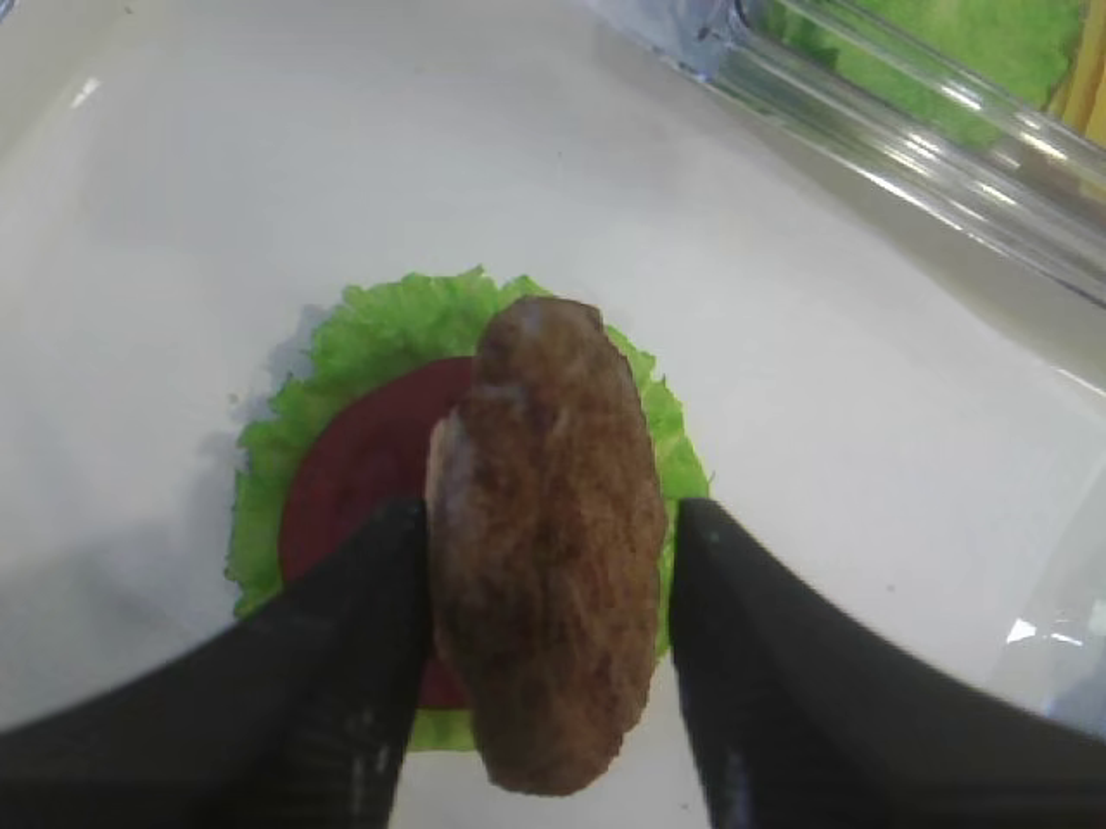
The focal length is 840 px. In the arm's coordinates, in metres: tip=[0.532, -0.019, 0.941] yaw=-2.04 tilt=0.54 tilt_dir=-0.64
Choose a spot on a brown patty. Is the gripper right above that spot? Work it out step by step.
Brown patty: pixel (546, 553)
Spot straight below the gripper: (554, 561)
Gap right in the image ≈ -0.003 m
Gap up in the image ≈ 0.002 m
Image right, in the arm's axes = (cos(yaw), sin(yaw)) = (cos(-2.04), sin(-2.04)) = (-0.452, -0.892)
Image up, in the arm's axes = (-sin(yaw), cos(yaw)) = (0.892, -0.452)
Move = gap right × image right + gap up × image up = -0.003 × (-0.452, -0.892) + 0.002 × (0.892, -0.452) = (0.003, 0.002) m
Goal = tip + move = (0.532, -0.019) + (0.003, 0.002) = (0.535, -0.017) m
Distance to move = √(0.003² + 0.002²) = 0.004 m
Lined up (within 0.02 m)? 0.004 < 0.02, so yes
